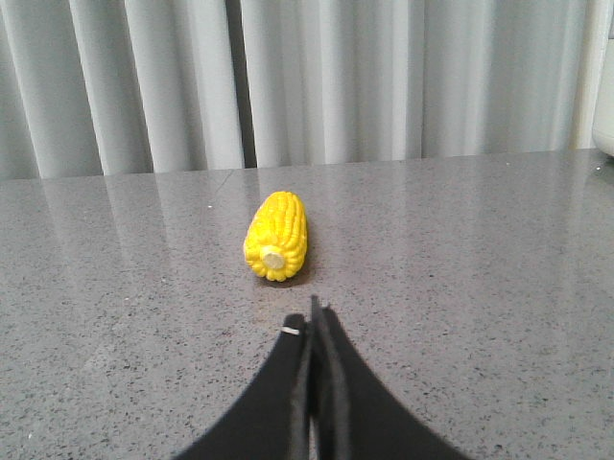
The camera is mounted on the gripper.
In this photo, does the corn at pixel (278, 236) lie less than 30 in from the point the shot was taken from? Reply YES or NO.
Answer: YES.
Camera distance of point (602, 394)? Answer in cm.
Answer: Close to 24.4 cm.
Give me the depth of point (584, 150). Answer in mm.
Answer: Point (584, 150) sits about 738 mm away.
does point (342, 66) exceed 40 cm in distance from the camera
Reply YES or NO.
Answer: YES.
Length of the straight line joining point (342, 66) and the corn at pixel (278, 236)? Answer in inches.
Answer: It comes to 16.8 in.
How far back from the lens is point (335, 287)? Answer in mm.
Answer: Approximately 370 mm.
